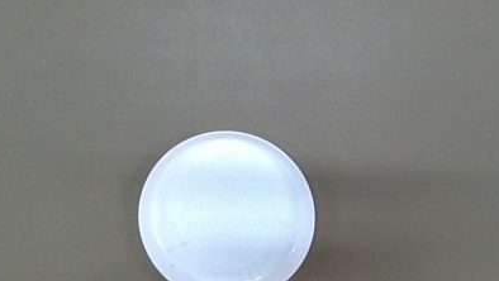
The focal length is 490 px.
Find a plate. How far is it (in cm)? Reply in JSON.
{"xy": [227, 215], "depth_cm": 53.0}
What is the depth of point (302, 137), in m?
0.518
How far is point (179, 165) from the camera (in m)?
0.519
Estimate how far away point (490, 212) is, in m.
0.529
